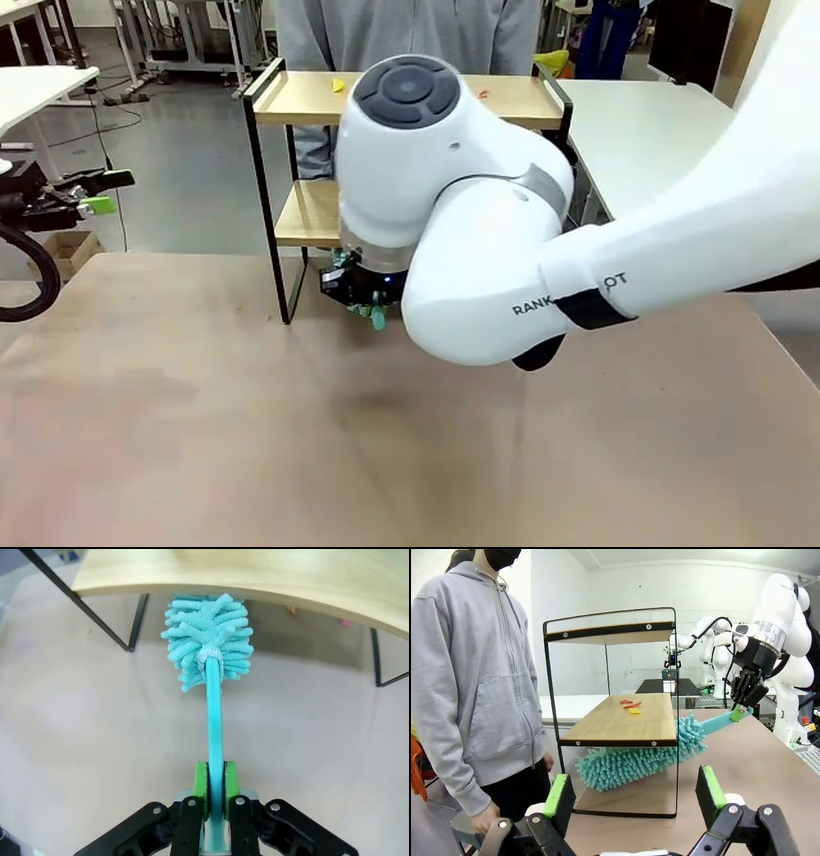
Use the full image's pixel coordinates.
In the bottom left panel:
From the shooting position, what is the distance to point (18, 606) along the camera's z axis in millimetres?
382

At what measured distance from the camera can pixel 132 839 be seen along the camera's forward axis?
8.5 cm

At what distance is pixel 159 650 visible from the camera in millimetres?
333

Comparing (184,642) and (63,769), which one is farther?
(63,769)

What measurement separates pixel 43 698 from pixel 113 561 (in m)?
0.28

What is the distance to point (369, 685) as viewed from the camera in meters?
0.30

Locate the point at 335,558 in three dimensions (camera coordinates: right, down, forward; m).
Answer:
(0.126, -0.143, 0.162)

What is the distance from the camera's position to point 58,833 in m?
0.31

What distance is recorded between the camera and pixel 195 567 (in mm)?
170

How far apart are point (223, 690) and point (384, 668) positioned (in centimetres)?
27.9

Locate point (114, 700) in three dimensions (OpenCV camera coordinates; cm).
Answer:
(-13.3, -1.0, 32.8)

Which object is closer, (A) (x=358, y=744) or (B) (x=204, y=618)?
(B) (x=204, y=618)

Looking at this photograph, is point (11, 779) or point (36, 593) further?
point (36, 593)

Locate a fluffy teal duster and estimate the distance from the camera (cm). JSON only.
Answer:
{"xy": [207, 652], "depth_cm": 15.9}

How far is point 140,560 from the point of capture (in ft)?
0.58

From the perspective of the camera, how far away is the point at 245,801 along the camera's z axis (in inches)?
4.08

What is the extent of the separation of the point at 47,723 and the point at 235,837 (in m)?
0.38

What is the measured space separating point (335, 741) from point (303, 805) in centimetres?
10.2
